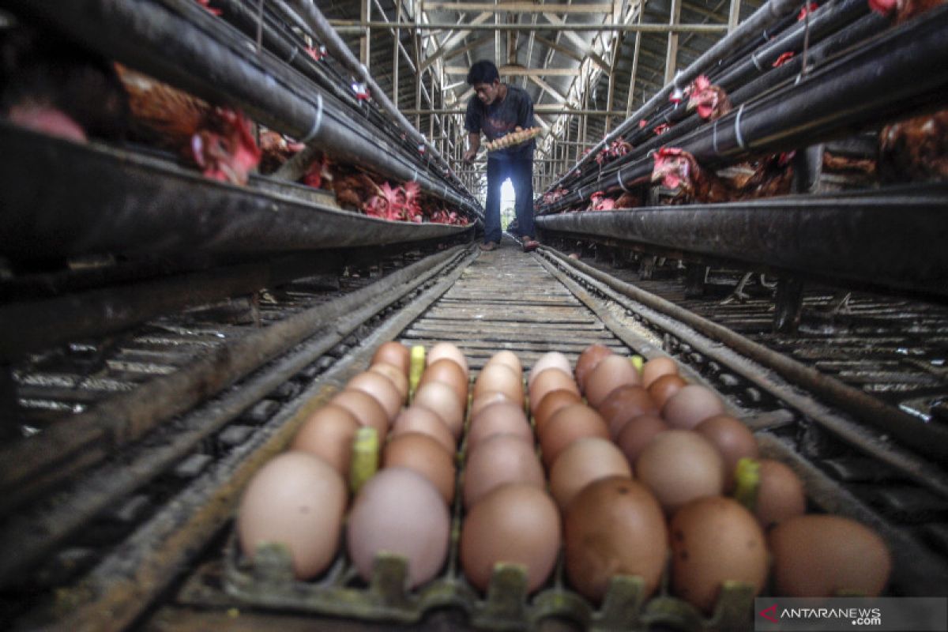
Physically, the man is about 1.50 m in length.
In reality, the man is 0.54 m wide.
The real-world width of the blue jeans is close to 0.37 m.
Straight-line distance, the man at [505, 161] to the blue jeans at [520, 191]: 0.28 m.
